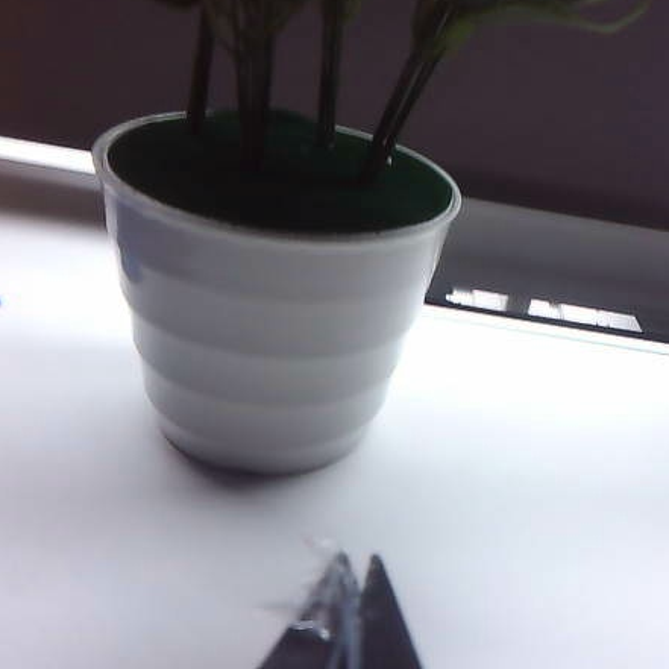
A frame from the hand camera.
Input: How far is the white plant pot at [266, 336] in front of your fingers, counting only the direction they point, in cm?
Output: 17.5cm ahead.
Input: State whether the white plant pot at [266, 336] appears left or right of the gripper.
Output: I'm going with left.
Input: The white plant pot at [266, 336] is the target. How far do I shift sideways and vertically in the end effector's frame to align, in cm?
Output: It's 5.6cm to the left and 6.8cm down in the gripper's frame.
